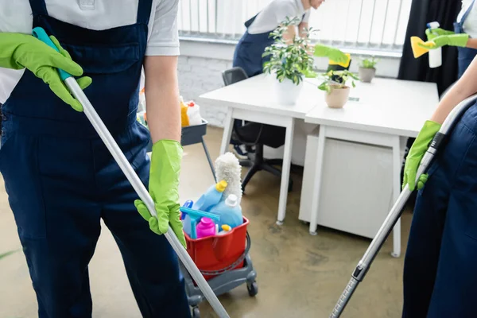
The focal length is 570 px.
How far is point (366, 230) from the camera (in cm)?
296.2
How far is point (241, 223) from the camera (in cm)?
249.4
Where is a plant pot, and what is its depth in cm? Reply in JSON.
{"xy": [287, 91], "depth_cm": 298.7}
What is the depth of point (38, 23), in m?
1.717
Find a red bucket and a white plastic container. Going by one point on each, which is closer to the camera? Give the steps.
Red bucket: pixel (219, 251), depth: about 243.7 cm
White plastic container: pixel (436, 52), depth: about 329.3 cm
Compare the depths: 243.7 < 329.3
Answer: red bucket
